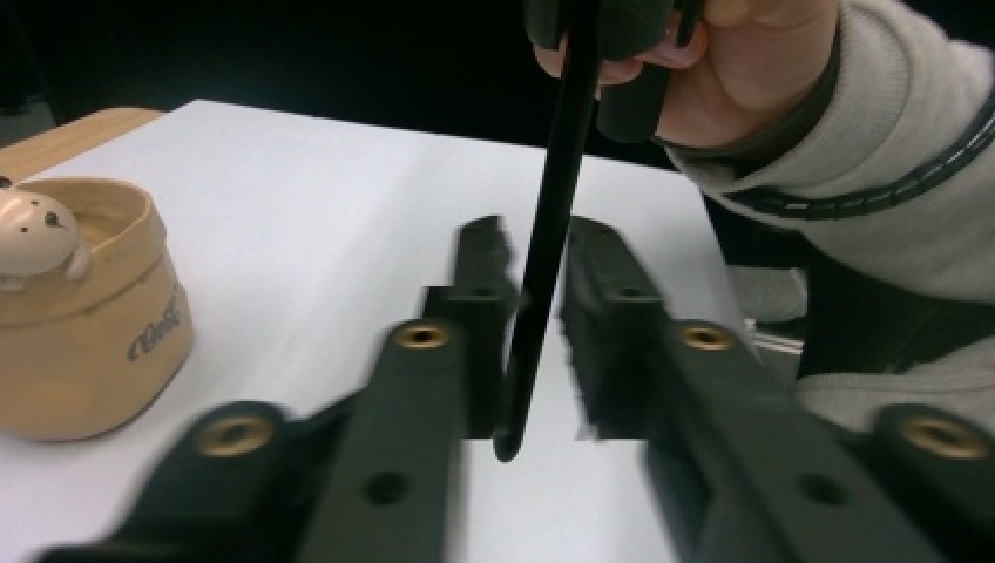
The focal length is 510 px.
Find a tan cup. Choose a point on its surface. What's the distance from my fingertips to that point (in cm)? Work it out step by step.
Where the fingertips would meet: at (542, 290), depth ≈ 11.2 cm
Tan cup: at (90, 336), depth ≈ 18.4 cm
Ahead = object depth − fingertip depth = 18.4 − 11.2 = 7.2 cm
Right of the fingertips ≈ -15.9 cm
Down from the fingertips ≈ 1.8 cm
Distance = √(ahead² + right² + down²) = √(7.2² + (-15.9)² + 1.8²) = 17.5 cm
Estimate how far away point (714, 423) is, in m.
0.061
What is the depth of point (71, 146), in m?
0.442
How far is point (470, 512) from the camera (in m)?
0.197
